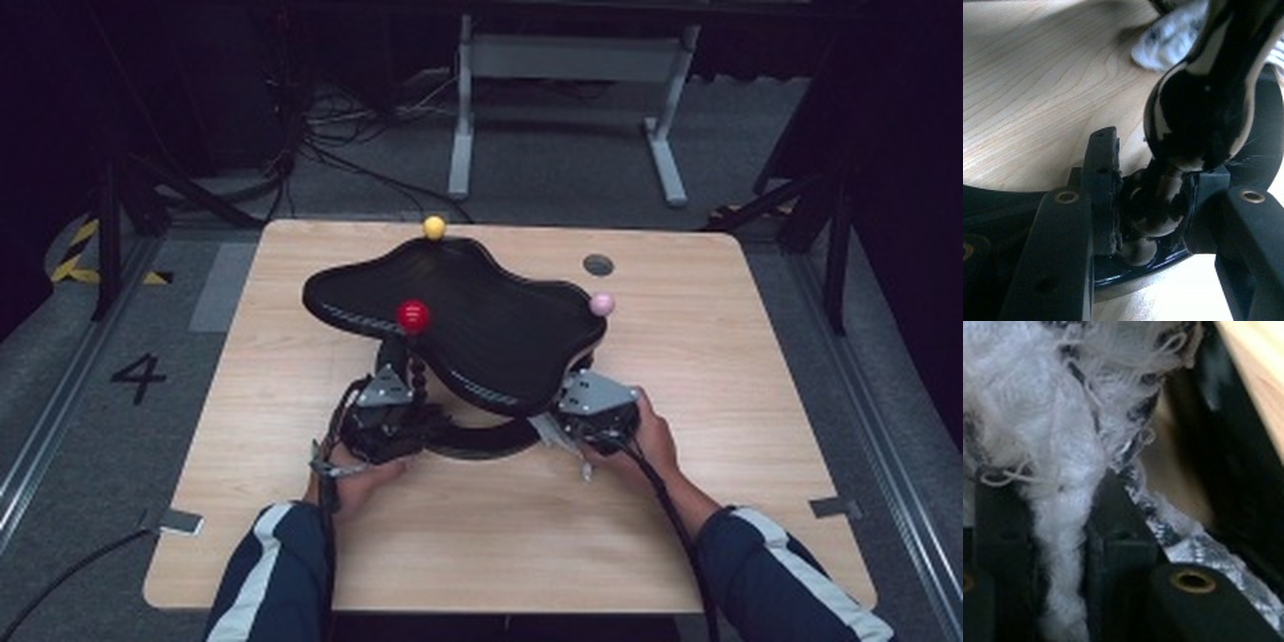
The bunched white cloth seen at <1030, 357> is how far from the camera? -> 0.078 meters
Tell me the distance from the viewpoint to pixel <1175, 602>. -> 0.068 meters
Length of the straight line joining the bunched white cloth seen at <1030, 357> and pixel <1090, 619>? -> 0.041 meters
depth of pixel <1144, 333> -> 0.091 meters
